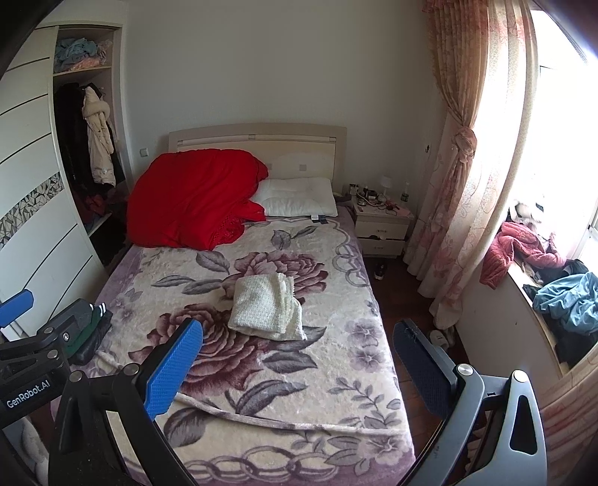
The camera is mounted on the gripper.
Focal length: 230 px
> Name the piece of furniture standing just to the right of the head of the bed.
A white nightstand
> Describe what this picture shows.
A bedroom seen from behind a gripper with blue pads, with a bed covered in a floral blanket, a bunched red cover and a white pillow near the headboard, a folded whitish cloth in the middle, a partly open wardrobe on the left, and a curtained window with clothes on its sill on the right.
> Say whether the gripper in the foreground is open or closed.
The gripper is open, with its two jaws spread apart.
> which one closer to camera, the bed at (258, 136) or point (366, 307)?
point (366, 307)
